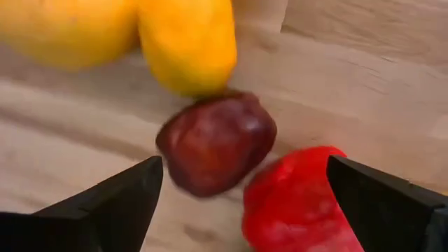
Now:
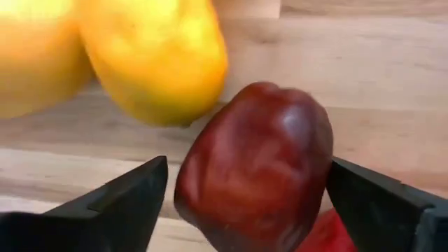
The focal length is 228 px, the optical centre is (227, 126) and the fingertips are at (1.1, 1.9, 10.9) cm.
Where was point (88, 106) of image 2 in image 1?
[123, 70]
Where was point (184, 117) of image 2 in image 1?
[200, 94]
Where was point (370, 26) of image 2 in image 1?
[341, 53]
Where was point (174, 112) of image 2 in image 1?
[195, 87]
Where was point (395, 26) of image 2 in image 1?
[357, 56]
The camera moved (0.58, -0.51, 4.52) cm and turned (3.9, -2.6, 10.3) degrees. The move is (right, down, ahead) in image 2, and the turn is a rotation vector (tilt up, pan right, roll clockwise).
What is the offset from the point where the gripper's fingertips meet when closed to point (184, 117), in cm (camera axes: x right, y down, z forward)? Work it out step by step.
Match in image 1: (200, 94)
Lens distortion: small
Without the rotation = (200, 94) rotated by (-3.9, 2.6, -10.3) degrees = (207, 114)
Disparity in x = 207 - 184 = 23 px
Pixels from centre = 207 - 227 = -20 px
Depth = (focal length · move right - pixels from centre · move ahead) / disparity = (228 · 0.58 - (-20) · 4.52) / 23 = (132.24 - (-90.4)) / 23 = 222.64 / 23 = 9.7 cm
Right of the camera = (x - centre x) · depth / focal length = (184 - 227) · 9.7 / 228 = -1.8 cm
Down from the camera = (y - centre y) · depth / focal length = (117 - 126) · 9.7 / 228 = -0.4 cm
Offset = (right, down, depth) - fingertips = (-1.8, -0.4, 9.7) - (1.1, 1.9, 10.9) = (-2.9, -2.3, -1.2) cm
If I closed now, would that point be between the fingertips? no
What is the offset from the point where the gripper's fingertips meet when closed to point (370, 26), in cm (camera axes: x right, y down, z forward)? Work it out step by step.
Match in image 1: (341, 53)
Lens distortion: small
Without the rotation = (341, 53) rotated by (-3.9, 2.6, -10.3) degrees = (338, 48)
Disparity in x = 338 - 370 = -32 px
Pixels from centre = 338 - 227 = 111 px
Depth = (focal length · move right - pixels from centre · move ahead) / disparity = (228 · 0.58 - 111 · 4.52) / (-32) = (132.24 - 501.72) / (-32) = -369.48 / (-32) = 11.5 cm
Right of the camera ≈ 7.3 cm
Down from the camera ≈ -5.2 cm
Offset = (right, down, depth) - fingertips = (7.3, -5.2, 11.5) - (1.1, 1.9, 10.9) = (6.2, -7.1, 0.6) cm
If I closed now, would that point be between the fingertips? no
